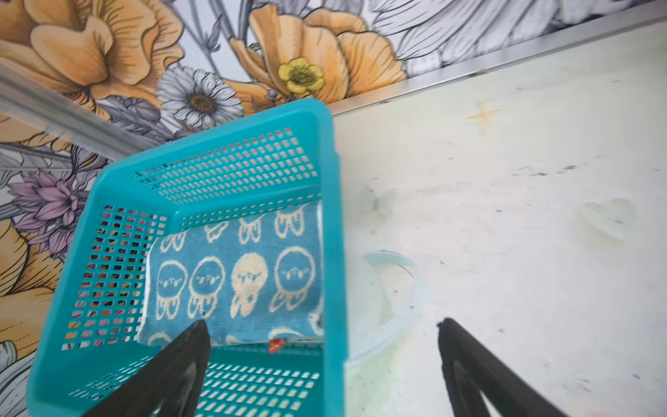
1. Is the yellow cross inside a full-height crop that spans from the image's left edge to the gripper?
no
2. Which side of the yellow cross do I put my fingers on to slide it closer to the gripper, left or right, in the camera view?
right
